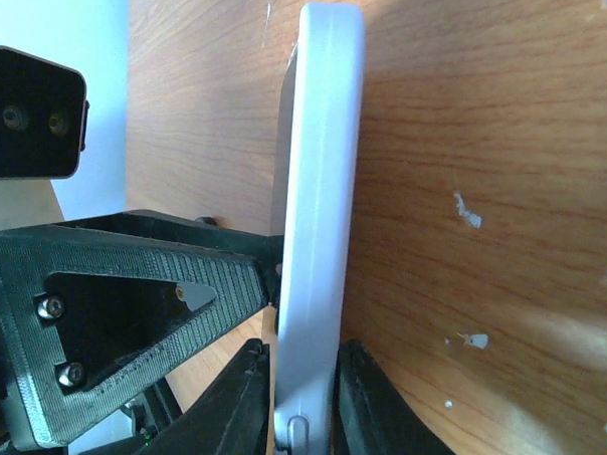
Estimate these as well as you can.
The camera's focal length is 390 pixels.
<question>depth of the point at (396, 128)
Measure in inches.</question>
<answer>4.5</answer>
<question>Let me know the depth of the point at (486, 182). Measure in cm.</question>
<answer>9.2</answer>
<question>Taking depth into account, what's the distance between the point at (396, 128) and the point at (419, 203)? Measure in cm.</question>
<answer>2.4</answer>
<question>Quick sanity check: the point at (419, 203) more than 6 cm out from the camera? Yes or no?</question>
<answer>yes</answer>
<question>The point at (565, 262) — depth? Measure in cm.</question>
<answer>7.9</answer>
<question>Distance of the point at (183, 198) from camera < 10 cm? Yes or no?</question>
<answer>no</answer>
